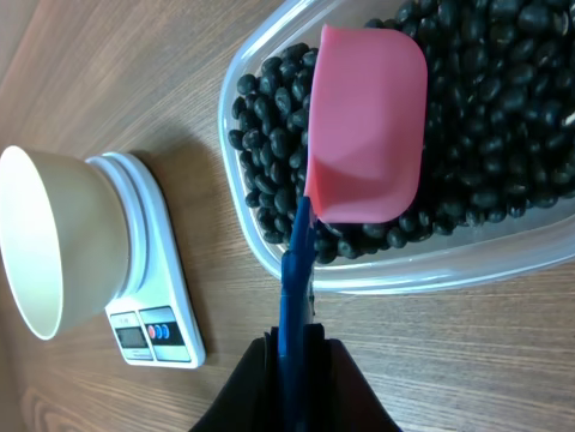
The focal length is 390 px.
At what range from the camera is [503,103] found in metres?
0.144

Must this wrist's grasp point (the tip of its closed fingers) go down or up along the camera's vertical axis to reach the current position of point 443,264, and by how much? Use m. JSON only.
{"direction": "up", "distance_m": 0.018}

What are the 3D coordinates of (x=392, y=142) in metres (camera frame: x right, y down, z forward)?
(0.035, -0.025, 0.130)

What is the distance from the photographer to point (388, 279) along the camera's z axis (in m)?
0.146

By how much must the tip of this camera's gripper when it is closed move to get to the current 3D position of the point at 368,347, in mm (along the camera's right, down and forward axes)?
(48, 47, 145)

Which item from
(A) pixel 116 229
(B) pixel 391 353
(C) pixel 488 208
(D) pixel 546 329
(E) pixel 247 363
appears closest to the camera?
(E) pixel 247 363

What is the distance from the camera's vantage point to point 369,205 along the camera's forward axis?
13.4cm

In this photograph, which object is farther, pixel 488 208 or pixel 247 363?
pixel 488 208

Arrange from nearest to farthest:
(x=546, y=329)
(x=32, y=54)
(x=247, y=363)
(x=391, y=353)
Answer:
(x=247, y=363) → (x=546, y=329) → (x=391, y=353) → (x=32, y=54)

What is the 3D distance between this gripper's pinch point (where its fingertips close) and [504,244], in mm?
75

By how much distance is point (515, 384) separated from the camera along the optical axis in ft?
0.604

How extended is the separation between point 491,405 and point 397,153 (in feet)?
0.489

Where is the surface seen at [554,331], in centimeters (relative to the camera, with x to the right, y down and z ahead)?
(12.0, 5.2, 17.0)

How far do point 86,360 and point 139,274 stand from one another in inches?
12.48

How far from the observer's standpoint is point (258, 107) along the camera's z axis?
0.571ft

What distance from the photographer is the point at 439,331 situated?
20.7cm

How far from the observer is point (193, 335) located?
345mm

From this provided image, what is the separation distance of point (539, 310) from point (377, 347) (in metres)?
0.094

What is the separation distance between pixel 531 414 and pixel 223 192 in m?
0.241

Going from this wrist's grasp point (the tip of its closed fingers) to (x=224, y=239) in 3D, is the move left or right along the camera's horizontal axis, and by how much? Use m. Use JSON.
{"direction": "left", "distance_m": 0.054}

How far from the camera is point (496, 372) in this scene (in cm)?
18.9

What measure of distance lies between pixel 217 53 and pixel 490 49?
20.7 cm

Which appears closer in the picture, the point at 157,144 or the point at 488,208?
the point at 488,208

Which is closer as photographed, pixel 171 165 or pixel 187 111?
pixel 187 111

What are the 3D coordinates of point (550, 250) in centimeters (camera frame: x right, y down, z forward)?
(7.6, 1.0, 11.0)

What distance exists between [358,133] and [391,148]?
0.012 metres

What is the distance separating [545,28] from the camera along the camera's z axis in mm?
129
